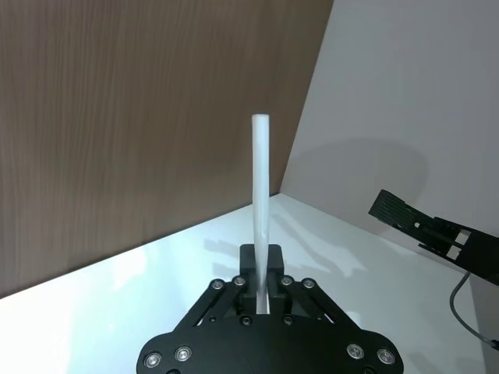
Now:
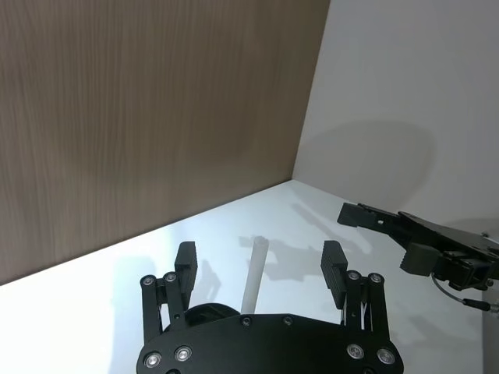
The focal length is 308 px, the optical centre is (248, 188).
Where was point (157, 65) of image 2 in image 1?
[154, 64]
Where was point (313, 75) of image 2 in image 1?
[307, 88]
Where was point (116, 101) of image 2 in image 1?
[106, 101]
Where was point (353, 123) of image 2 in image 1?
[346, 139]
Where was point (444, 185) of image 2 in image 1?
[434, 208]
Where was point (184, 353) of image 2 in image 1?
on the gripper
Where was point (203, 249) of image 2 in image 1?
[192, 270]
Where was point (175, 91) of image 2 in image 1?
[171, 94]
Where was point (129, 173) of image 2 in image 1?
[113, 182]
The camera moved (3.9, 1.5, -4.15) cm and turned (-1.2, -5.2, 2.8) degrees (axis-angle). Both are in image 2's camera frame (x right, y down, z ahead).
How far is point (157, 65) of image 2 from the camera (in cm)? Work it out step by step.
In image 1: (154, 64)
Lens distortion: small
Without the rotation = (154, 64) rotated by (1.2, 5.2, -2.8) degrees = (177, 64)
Parallax in x = 177 - 157 = 20 px
Pixels from centre = 177 - 248 = -71 px
Depth = (focal length * move right - pixels from centre * move ahead) / parallax = (308 * 3.9 - (-71) * (-4.15)) / 20 = (1201.2 - 294.65) / 20 = 906.55 / 20 = 45.3 cm
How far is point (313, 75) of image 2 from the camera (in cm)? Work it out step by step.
In image 1: (307, 88)
Lens distortion: small
Without the rotation = (307, 88) rotated by (1.2, 5.2, -2.8) degrees = (332, 75)
Parallax in x = 332 - 313 = 19 px
Pixels from centre = 332 - 248 = 84 px
Depth = (focal length * move right - pixels from centre * move ahead) / parallax = (308 * 3.9 - 84 * (-4.15)) / 19 = (1201.2 - (-348.6)) / 19 = 1549.8 / 19 = 81.6 cm
